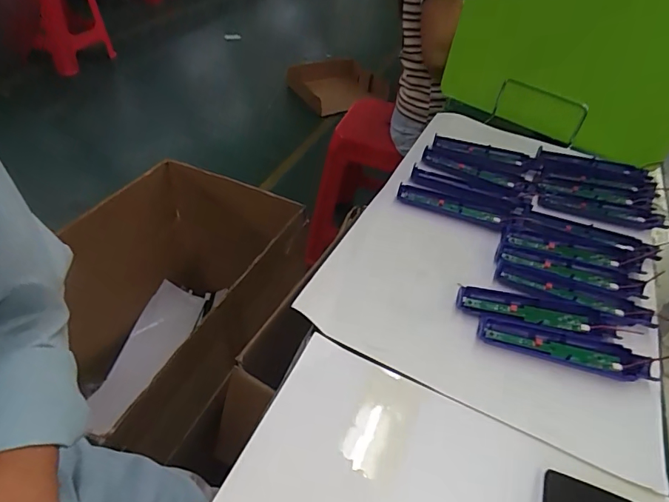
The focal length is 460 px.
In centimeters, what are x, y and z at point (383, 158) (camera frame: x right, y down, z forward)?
(14.1, -26.7, 132.8)

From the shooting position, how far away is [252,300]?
844mm

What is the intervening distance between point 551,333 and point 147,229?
1.104 metres

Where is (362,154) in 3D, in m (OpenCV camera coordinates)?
(0.083, -0.285, 1.362)

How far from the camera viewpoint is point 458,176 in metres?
0.702

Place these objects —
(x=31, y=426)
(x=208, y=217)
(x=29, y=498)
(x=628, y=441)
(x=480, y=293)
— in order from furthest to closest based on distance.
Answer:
(x=208, y=217) → (x=480, y=293) → (x=628, y=441) → (x=31, y=426) → (x=29, y=498)

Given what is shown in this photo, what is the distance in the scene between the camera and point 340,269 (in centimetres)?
54.1

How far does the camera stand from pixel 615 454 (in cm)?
41.3

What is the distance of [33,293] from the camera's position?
34.3 cm

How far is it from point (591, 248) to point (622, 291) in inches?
2.96

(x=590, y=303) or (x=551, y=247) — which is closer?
(x=590, y=303)

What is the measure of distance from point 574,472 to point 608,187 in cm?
48.9

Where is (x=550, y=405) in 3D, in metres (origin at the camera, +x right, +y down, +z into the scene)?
(0.205, 0.146, 0.442)

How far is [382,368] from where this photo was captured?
1.503ft

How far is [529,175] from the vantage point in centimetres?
73.0

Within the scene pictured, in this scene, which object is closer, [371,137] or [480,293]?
[480,293]

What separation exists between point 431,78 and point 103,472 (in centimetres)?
106.6

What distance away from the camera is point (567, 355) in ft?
1.578

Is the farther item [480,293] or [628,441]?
[480,293]

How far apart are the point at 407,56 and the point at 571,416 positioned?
102.8 centimetres

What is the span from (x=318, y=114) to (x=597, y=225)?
2.231m

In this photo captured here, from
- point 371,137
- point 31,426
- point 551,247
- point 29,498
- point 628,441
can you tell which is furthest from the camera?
point 371,137

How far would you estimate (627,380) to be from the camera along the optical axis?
0.466 meters
